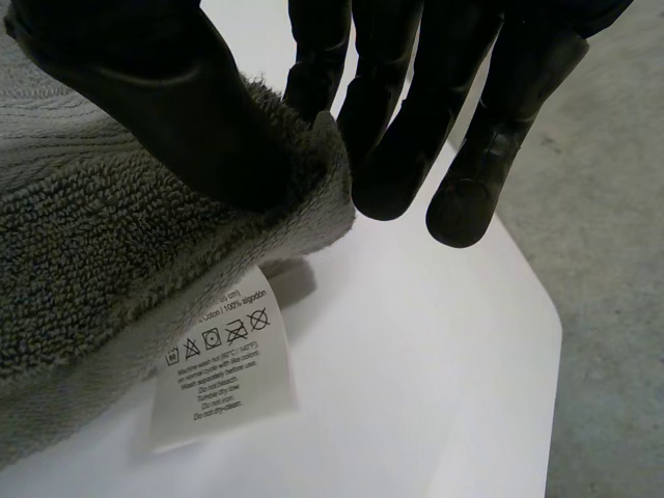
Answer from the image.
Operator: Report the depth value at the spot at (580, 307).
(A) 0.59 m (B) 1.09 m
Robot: (A)
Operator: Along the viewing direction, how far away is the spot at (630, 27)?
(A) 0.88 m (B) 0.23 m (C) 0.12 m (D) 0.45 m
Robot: (D)
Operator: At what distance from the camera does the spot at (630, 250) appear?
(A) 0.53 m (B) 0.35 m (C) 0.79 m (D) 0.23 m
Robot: (A)
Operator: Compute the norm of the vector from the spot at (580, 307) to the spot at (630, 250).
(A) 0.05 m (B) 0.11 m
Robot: (B)
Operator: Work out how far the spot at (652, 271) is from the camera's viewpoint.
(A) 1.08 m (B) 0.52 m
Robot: (B)
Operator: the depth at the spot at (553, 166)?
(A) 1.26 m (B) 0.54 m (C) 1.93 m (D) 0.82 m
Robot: (B)
